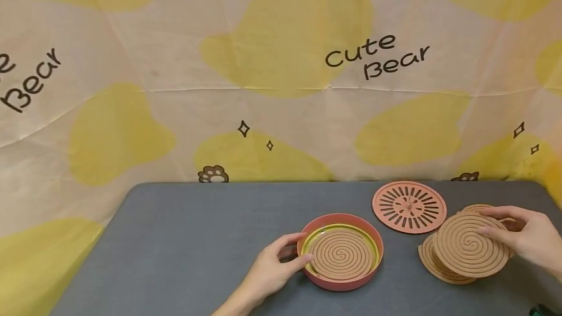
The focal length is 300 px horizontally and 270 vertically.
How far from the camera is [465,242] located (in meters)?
0.474

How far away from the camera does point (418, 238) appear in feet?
1.919

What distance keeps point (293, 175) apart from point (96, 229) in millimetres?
453

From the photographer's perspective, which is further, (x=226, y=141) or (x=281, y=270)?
(x=226, y=141)

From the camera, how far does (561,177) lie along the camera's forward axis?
59.3 centimetres

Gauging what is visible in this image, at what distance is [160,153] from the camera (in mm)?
749

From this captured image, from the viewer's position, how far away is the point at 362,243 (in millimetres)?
574

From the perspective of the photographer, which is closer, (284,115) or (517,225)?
(517,225)

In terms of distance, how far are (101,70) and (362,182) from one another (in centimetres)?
59.9

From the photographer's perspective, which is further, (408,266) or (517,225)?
(408,266)

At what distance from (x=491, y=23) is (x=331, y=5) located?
26.4 centimetres

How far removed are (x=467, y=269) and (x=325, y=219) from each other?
27.0cm

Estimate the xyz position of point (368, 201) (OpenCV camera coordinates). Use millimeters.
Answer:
(208, 114, 696)

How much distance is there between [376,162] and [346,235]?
0.229 m

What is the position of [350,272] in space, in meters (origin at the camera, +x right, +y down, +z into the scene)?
(0.129, 0.235, 0.535)

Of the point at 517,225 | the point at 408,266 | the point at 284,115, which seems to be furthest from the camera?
the point at 284,115

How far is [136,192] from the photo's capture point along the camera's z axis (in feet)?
2.610

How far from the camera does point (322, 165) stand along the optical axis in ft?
2.422

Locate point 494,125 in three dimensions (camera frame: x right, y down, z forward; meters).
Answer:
(0.469, -0.080, 0.614)

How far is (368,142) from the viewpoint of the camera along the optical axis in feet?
2.232

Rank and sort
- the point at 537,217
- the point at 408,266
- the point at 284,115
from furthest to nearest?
1. the point at 284,115
2. the point at 408,266
3. the point at 537,217

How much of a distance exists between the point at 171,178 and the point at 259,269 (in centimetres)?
41.2

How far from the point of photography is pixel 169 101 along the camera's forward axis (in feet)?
2.172
